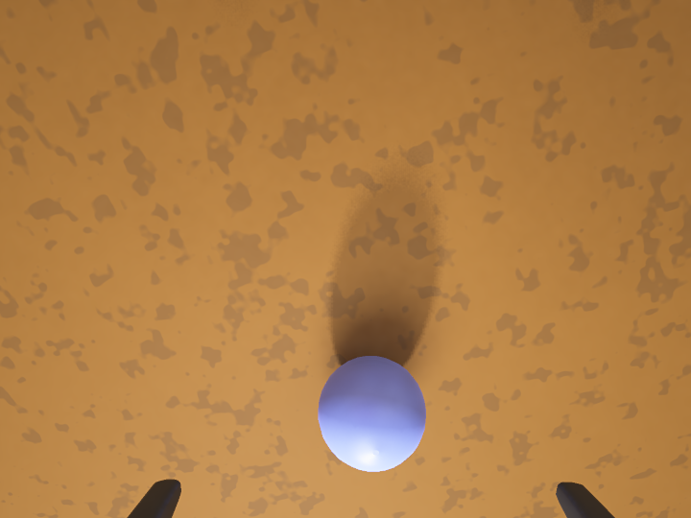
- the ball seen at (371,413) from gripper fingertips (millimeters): 29
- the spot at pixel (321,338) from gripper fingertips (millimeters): 70
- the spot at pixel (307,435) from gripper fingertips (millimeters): 84
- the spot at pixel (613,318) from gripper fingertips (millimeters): 129
